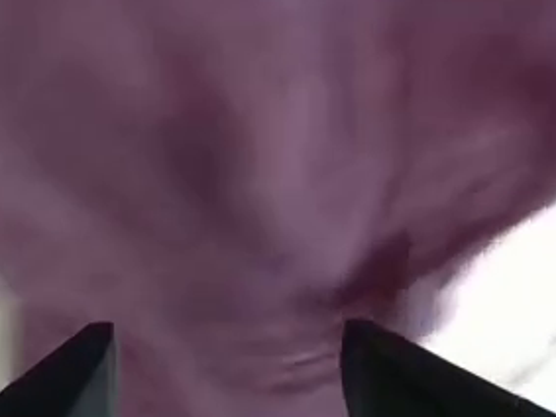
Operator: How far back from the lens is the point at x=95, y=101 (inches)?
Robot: 6.0in
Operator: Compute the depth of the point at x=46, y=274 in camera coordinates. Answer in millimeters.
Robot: 161mm
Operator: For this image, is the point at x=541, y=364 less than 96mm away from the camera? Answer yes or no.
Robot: no
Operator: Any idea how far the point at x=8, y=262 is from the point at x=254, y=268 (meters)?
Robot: 0.066m
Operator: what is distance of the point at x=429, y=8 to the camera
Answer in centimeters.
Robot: 18.3cm
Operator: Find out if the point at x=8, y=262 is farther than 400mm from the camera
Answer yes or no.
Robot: no
